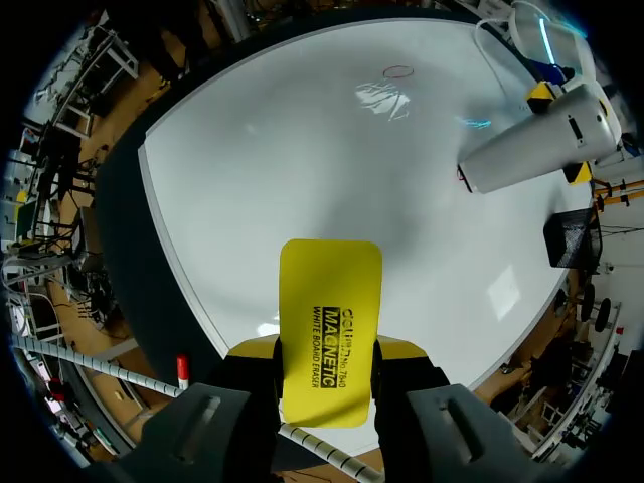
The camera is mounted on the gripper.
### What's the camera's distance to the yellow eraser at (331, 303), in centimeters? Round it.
9

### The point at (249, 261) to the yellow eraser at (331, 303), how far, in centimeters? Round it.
14

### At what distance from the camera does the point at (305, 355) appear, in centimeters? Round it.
9

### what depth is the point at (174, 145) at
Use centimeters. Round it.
21

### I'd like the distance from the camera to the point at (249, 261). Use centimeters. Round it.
20

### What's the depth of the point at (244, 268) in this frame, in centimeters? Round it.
20

